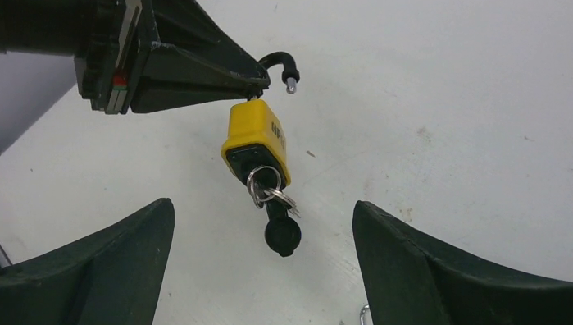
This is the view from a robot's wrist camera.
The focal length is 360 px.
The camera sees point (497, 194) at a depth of 14.4 inches.
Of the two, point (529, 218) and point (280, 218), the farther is point (529, 218).
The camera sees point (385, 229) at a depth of 4.4 inches.
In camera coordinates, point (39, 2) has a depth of 5.9 inches.
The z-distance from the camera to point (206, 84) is 8.0 inches.
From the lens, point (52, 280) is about 2.6 inches away.
